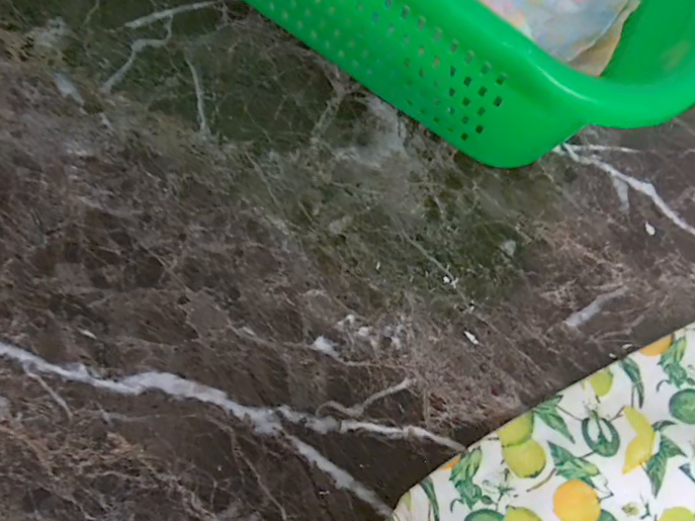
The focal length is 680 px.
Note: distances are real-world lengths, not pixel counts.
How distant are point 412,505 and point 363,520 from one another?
21 mm

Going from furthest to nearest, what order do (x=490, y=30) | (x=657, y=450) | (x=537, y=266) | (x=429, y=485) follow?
(x=537, y=266) > (x=657, y=450) > (x=429, y=485) > (x=490, y=30)

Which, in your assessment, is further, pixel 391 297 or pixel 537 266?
pixel 537 266

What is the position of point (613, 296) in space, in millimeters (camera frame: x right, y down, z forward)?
(133, 19, 335)

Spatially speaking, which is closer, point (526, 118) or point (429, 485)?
point (429, 485)

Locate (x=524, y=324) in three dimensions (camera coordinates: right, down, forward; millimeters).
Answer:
(84, 30, 319)

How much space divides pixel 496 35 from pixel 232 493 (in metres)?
0.183

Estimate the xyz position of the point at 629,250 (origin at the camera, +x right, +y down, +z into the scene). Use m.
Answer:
(0.145, -0.003, 0.349)

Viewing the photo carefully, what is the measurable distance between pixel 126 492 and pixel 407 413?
0.384 ft

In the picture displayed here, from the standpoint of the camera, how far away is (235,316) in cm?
29.0

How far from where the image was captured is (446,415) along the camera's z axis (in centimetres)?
29.1

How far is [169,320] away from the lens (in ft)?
0.930

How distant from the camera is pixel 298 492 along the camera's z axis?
26.5cm

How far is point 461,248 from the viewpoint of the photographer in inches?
12.89

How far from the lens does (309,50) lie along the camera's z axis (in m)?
0.353

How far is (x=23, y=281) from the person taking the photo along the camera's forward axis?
277 mm

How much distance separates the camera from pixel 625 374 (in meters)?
0.313

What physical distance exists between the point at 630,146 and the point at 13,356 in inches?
12.35

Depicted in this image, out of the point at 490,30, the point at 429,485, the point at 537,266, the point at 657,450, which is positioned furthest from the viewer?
the point at 537,266

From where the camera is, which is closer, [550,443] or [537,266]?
[550,443]

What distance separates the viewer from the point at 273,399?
279mm

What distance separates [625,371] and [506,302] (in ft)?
0.211

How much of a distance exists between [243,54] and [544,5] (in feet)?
0.512
